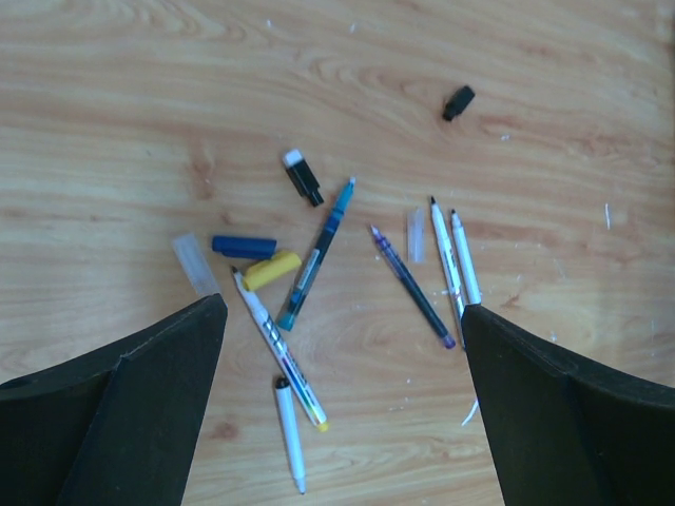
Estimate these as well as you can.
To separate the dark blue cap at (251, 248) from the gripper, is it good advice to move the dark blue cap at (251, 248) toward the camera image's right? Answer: no
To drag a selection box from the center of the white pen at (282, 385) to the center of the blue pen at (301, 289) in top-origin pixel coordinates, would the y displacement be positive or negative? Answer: negative
